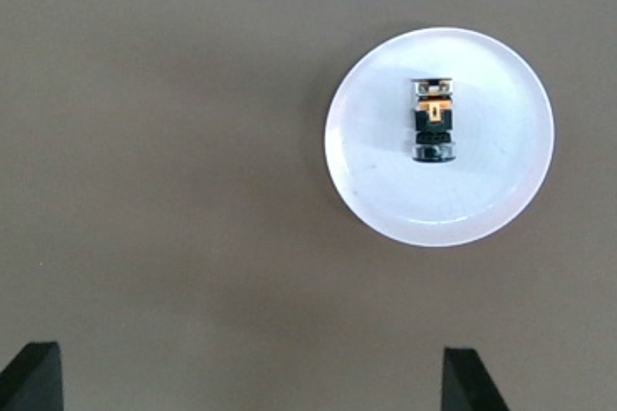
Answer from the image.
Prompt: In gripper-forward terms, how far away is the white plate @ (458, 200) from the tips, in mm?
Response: 388 mm in the pointing direction.

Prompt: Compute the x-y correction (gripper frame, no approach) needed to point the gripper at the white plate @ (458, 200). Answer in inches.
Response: Go 5.9 in to the right and 1.9 in down.

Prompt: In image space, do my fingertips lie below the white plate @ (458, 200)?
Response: Yes.

